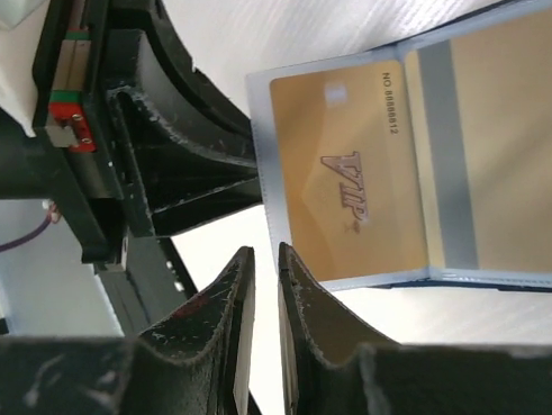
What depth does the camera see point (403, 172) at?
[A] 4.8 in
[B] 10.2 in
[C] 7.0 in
C
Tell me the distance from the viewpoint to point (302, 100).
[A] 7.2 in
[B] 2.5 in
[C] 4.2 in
A
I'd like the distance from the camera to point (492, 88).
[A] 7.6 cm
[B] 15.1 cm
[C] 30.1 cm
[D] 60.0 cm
B
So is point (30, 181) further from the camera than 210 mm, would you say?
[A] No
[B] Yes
A
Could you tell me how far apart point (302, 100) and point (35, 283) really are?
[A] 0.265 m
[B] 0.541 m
B
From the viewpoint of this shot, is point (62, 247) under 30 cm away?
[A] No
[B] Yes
A
